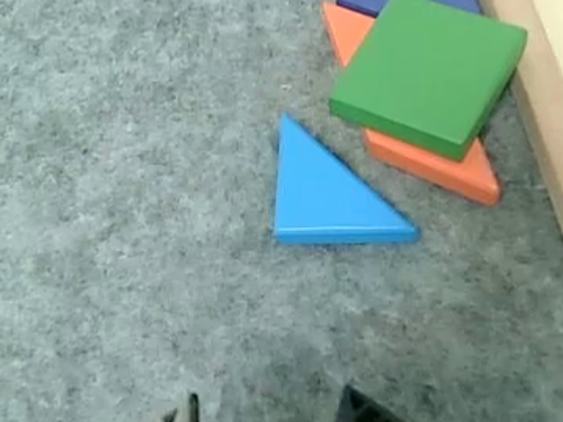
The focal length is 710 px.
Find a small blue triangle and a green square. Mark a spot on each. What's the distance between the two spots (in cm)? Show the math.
Small blue triangle: pixel (326, 204), depth: about 16.1 cm
Green square: pixel (424, 82), depth: about 16.2 cm
Offset across the image: about 3.6 cm
Depth offset = 16.2 - 16.1 = 0.1 cm
Distance = sqrt(offset across the image^2 + depth offset^2) = sqrt(3.6^2 + 0.1^2) = 3.6 cm
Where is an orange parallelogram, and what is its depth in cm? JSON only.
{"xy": [469, 176], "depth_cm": 15.8}
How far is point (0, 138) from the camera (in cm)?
18.2
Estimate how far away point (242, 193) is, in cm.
17.1
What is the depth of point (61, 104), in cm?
18.4
